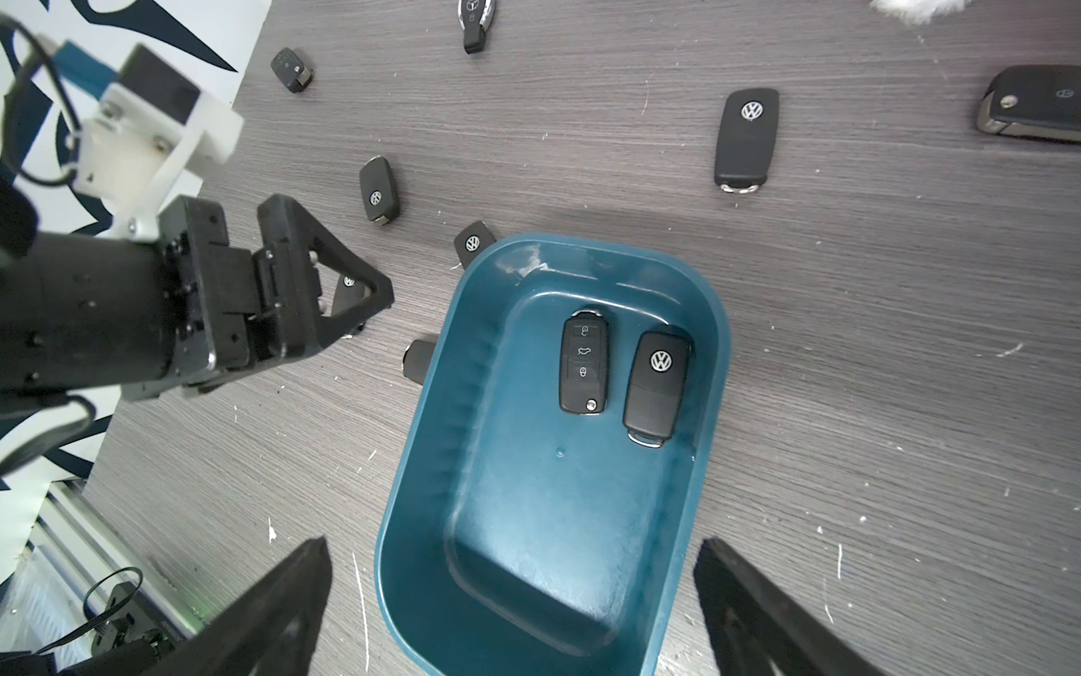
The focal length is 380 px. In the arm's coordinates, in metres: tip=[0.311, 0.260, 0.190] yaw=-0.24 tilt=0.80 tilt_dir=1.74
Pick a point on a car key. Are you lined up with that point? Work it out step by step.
Car key: pixel (659, 369)
Where the gripper would land if lowered vertically: (626, 488)
Gap right in the picture ≈ 0.027 m
Gap up in the picture ≈ 0.069 m
Picture right, in the arm's axes = (cos(yaw), sin(yaw)) = (cos(-0.24), sin(-0.24)) = (0.971, -0.238)
Picture up, in the arm's axes = (-sin(yaw), cos(yaw)) = (0.238, 0.971)
Move = gap right × picture right + gap up × picture up = 0.027 × (0.971, -0.238) + 0.069 × (0.238, 0.971) = (0.043, 0.061) m
Target = tip + move = (0.311, 0.260) + (0.043, 0.061) = (0.354, 0.321) m
Distance to move = √(0.043² + 0.061²) = 0.075 m
Lined up (within 0.02 m)? 0.075 ≥ 0.02, so no
